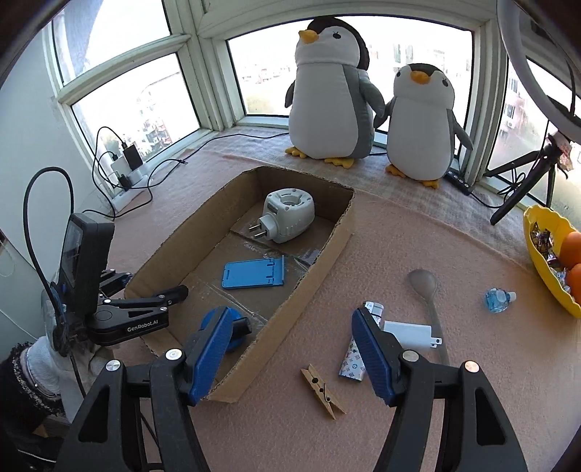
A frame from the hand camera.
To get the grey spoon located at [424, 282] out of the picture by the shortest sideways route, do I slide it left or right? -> right
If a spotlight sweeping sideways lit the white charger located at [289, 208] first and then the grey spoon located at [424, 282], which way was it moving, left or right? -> right
